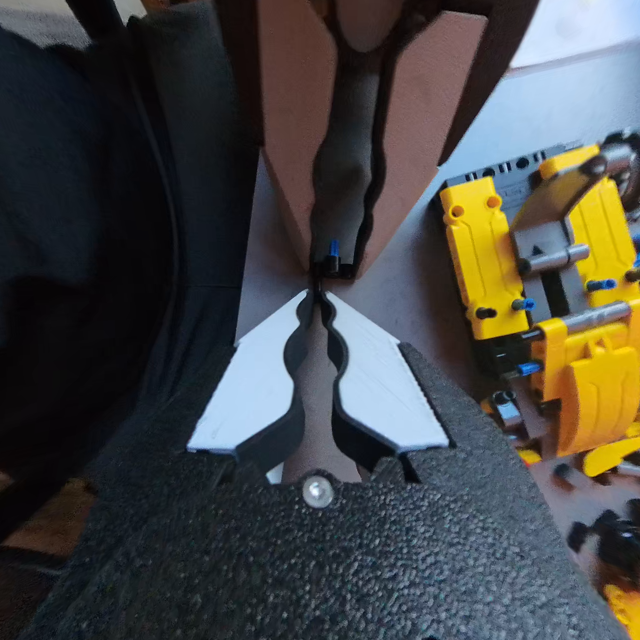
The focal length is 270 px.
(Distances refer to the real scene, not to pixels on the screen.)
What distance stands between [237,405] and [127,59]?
337 millimetres

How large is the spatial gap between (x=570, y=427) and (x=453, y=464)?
100mm

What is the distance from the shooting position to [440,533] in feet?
0.15

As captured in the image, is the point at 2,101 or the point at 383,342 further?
the point at 2,101

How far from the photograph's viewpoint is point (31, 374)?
0.535 feet

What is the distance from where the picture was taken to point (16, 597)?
184 mm

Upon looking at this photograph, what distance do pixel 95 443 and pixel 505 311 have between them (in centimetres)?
32.5

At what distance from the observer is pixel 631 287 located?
0.389 ft

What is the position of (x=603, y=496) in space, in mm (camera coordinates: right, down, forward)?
(162, 101, 153)

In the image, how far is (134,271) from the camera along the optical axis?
20.4 cm

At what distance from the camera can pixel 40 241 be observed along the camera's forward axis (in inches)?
5.71

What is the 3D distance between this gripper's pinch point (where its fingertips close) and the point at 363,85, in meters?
0.13

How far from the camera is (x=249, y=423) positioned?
68mm

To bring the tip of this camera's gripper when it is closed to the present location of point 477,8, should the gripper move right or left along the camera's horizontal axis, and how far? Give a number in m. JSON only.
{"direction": "right", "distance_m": 0.046}

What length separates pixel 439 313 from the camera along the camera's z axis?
0.510ft

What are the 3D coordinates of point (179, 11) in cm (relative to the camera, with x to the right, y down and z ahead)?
(-12.8, -28.1, 24.4)

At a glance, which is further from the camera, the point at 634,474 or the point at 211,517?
the point at 634,474

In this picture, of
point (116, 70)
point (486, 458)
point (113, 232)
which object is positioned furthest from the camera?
point (116, 70)

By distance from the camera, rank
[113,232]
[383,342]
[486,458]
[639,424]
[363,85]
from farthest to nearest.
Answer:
[113,232] → [363,85] → [639,424] → [383,342] → [486,458]

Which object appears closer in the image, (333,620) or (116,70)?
(333,620)

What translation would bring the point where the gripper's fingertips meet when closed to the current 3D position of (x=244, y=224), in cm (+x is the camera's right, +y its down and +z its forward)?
(-6.9, -7.4, 9.5)

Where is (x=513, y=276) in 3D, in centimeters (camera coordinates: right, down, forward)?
(8.8, -2.0, 12.3)

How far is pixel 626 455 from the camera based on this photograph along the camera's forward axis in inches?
5.89

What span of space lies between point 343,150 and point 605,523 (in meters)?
0.26

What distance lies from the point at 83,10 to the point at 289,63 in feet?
1.28

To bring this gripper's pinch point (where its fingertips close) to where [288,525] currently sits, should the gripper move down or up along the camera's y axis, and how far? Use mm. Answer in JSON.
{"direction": "down", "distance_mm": 50}

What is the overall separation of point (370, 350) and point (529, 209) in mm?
89
